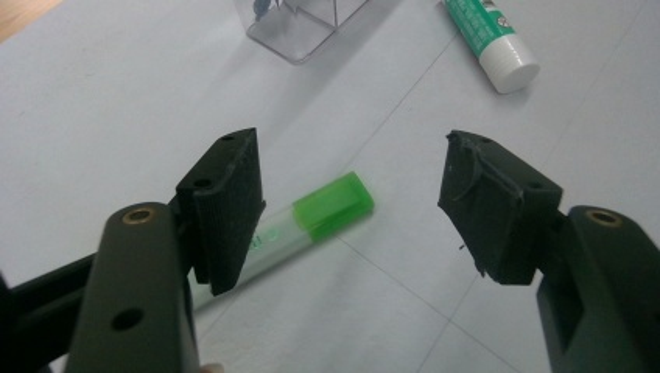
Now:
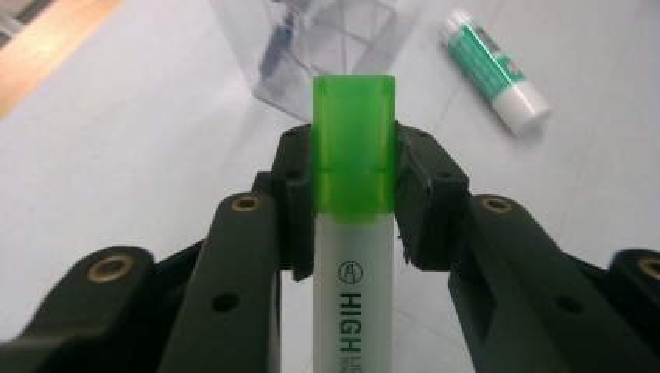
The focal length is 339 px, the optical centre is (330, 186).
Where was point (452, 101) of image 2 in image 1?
[440, 56]
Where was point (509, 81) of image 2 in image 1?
[497, 34]
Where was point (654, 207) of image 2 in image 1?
[635, 176]
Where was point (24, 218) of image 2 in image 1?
[14, 122]
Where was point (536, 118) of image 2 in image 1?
[520, 73]
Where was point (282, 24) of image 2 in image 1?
out of view
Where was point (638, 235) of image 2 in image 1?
[613, 201]
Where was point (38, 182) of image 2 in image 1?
[33, 92]
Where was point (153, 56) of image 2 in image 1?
out of view
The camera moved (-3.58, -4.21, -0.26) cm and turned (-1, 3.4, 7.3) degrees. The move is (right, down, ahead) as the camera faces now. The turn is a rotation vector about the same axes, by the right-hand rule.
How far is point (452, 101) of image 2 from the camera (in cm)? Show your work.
Match in image 1: (440, 56)
Lens distortion: small
Without the rotation = (440, 56) rotated by (1, -3.4, -7.3) degrees = (401, 40)
Disparity in y = 40 - 101 = -61 px
Pixels from centre = 40 - 186 = -146 px
Depth = (focal length * move down - pixels from centre * move ahead) / disparity = (339 * (-4.21) - (-146) * (-0.26)) / (-61) = (-1427.19 - 37.96) / (-61) = -1465.15 / (-61) = 24.0 cm
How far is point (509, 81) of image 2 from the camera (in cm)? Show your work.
Match in image 1: (497, 34)
Lens distortion: small
Without the rotation = (497, 34) rotated by (1, -3.4, -7.3) degrees = (454, 12)
Disparity in y = 12 - 81 = -69 px
Pixels from centre = 12 - 186 = -174 px
Depth = (focal length * move down - pixels from centre * move ahead) / disparity = (339 * (-4.21) - (-174) * (-0.26)) / (-69) = (-1427.19 - 45.24) / (-69) = -1472.43 / (-69) = 21.3 cm
